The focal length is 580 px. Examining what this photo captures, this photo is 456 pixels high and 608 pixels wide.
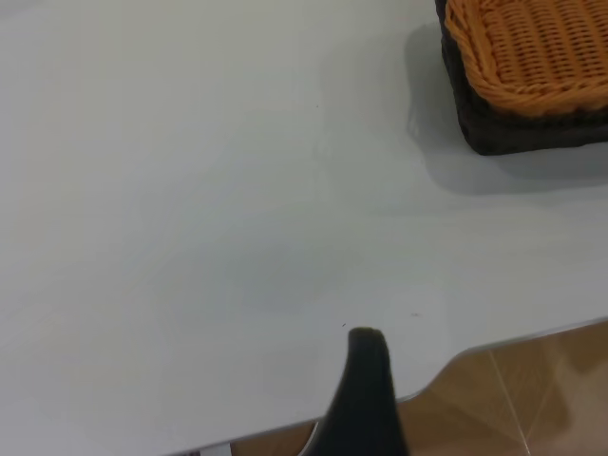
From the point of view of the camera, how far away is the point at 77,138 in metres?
0.563

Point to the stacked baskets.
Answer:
(532, 66)

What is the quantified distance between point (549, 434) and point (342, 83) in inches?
31.64

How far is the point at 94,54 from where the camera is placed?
0.622m

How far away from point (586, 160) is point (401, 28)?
244mm

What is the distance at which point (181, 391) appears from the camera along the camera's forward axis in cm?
44.1

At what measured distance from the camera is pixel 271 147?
0.556m

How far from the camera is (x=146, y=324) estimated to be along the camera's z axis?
1.533 ft

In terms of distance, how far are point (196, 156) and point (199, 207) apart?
0.058 m

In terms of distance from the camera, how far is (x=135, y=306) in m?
0.475

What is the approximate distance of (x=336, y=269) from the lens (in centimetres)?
49.1

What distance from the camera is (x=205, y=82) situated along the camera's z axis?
0.602 m

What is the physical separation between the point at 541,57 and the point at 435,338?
27.5 cm

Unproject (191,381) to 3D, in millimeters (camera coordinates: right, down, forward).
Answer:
(-90, 112, 444)

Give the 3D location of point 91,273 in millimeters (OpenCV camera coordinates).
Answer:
(-183, 32, 490)
